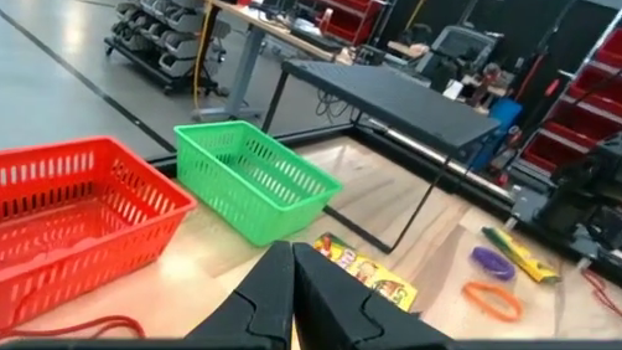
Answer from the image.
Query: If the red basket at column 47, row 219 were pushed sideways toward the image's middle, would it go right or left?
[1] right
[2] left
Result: [1] right
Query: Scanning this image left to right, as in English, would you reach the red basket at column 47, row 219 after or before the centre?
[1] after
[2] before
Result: [2] before
